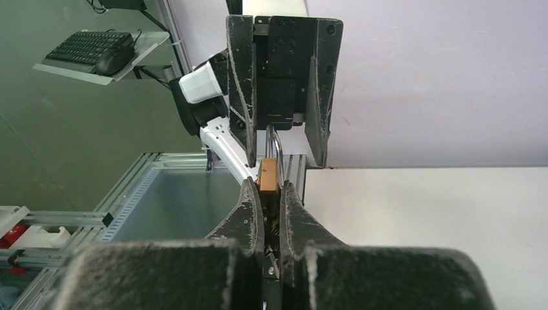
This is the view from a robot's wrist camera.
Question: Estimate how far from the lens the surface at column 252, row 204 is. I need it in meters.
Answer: 0.106 meters

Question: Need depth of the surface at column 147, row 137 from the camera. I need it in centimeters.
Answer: 115.1 centimeters

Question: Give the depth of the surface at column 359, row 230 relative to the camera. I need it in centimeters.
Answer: 61.9 centimeters

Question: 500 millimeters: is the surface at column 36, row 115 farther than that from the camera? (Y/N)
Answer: Y

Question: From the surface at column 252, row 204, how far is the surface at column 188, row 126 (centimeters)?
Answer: 50.9 centimeters

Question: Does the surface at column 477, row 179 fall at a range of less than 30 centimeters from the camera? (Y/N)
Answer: N

